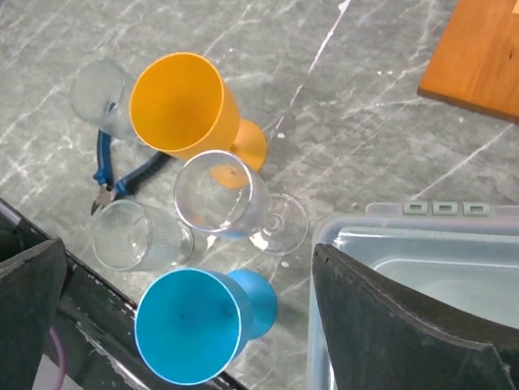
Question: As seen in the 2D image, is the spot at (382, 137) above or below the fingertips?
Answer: Above.

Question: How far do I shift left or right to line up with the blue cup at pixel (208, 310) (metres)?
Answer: 0.011m right.

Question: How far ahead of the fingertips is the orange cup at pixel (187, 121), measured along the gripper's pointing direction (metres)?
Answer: About 0.244m.

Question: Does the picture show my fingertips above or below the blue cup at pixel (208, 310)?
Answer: Above.

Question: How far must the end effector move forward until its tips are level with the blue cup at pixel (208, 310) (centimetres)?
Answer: About 9.7cm.

